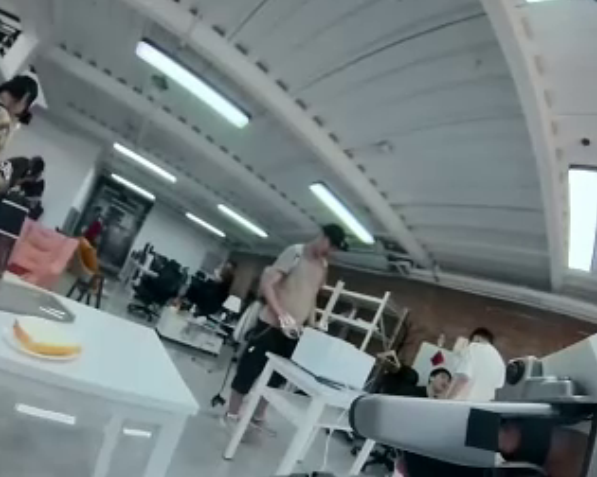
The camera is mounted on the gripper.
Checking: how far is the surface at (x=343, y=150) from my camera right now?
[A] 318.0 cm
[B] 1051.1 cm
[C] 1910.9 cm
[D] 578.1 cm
A
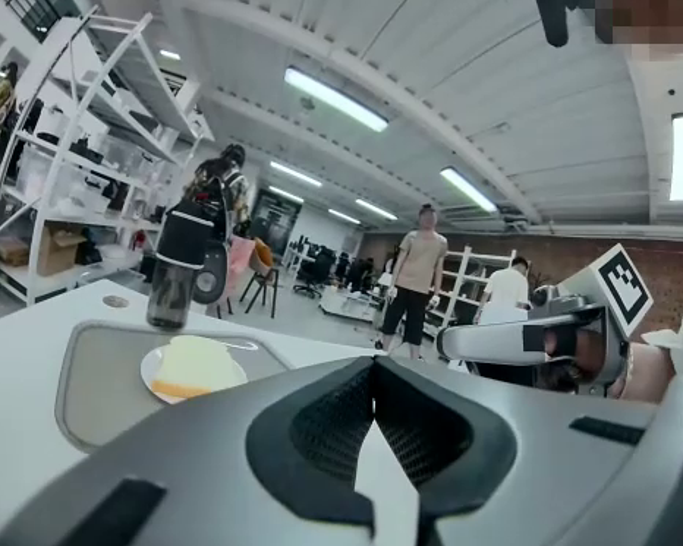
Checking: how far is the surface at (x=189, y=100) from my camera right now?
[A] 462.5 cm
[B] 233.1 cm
B
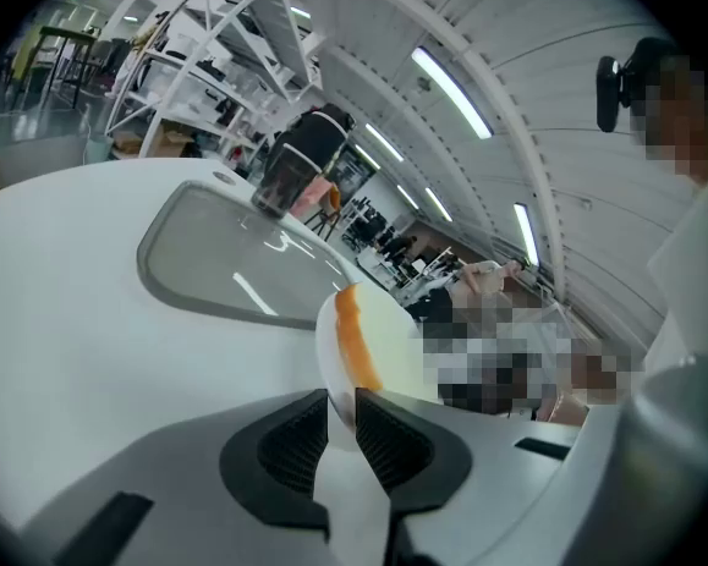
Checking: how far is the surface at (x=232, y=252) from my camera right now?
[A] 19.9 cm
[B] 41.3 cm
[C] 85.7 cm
A
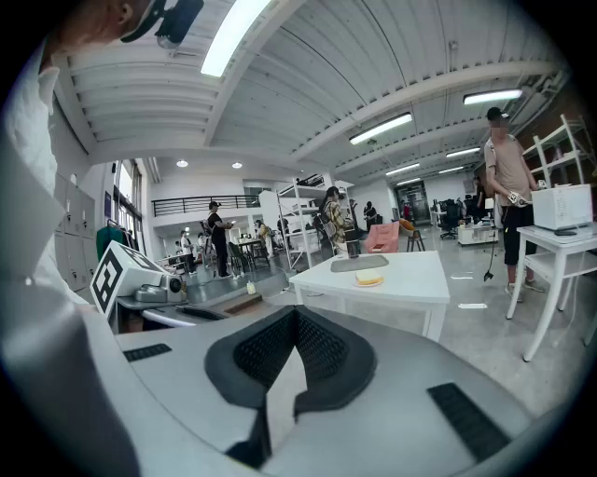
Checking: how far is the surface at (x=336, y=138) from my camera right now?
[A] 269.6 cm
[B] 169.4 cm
A
